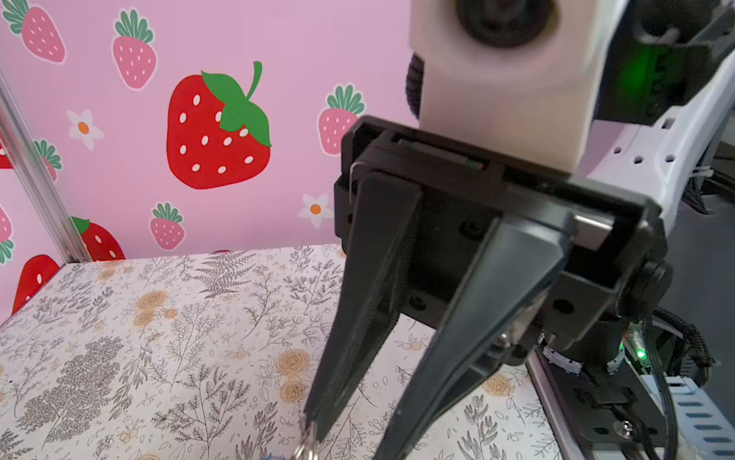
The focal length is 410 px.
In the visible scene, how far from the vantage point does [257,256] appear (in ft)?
2.08

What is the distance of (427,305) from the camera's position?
16.6 cm

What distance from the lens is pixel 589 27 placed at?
8.2 cm

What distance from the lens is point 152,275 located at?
610mm

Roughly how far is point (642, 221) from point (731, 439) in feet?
1.13

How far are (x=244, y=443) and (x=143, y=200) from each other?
49.1cm

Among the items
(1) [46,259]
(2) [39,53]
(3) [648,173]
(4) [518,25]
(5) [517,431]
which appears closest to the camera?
(4) [518,25]

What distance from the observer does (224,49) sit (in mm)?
579

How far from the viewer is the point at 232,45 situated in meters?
0.58

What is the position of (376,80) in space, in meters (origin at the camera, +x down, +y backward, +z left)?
(-0.191, -0.604, -0.005)

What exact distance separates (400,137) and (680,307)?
0.47 meters

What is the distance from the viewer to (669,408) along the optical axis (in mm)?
329

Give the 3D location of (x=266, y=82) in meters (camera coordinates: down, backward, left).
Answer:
(-0.196, -0.600, 0.151)

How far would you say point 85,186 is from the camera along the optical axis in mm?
666

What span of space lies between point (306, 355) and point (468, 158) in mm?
356

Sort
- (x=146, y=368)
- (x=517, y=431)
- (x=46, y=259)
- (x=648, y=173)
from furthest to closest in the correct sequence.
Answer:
(x=46, y=259)
(x=146, y=368)
(x=517, y=431)
(x=648, y=173)

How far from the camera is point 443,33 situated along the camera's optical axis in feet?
0.32

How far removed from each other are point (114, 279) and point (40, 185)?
0.22 m

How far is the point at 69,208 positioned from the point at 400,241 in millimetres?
791

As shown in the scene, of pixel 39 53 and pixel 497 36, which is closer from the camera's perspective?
pixel 497 36

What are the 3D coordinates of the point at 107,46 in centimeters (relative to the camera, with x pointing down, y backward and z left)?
(-24.7, -57.1, 37.9)

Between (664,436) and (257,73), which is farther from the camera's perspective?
(257,73)

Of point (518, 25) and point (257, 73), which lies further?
point (257, 73)
